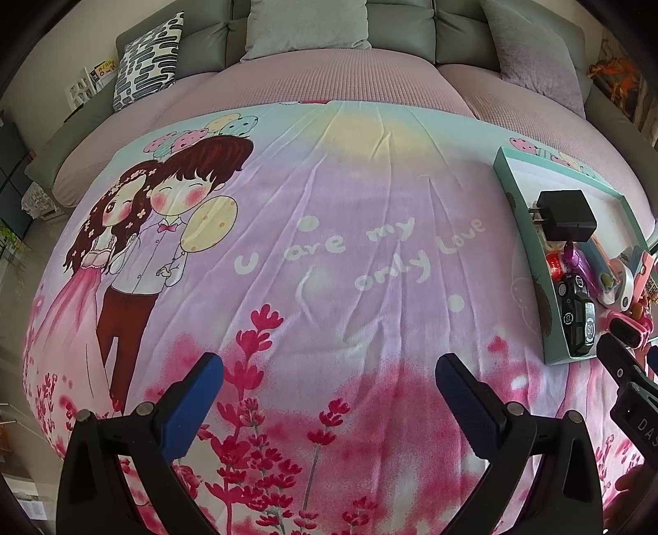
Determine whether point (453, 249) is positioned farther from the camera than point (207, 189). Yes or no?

no

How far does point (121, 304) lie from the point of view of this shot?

~18cm

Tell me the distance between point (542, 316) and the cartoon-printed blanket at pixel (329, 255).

~18cm

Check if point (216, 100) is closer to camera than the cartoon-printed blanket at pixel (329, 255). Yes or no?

no

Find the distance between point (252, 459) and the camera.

~13cm

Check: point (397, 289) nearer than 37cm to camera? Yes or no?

yes

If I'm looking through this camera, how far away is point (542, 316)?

~15cm

